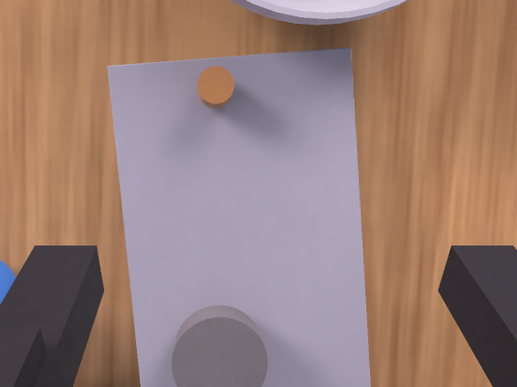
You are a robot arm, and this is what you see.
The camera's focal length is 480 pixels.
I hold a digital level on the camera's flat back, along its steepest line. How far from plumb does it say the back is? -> 83 degrees
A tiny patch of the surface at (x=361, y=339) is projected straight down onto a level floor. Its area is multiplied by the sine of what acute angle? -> 90 degrees
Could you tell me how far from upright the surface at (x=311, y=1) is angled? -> 46 degrees
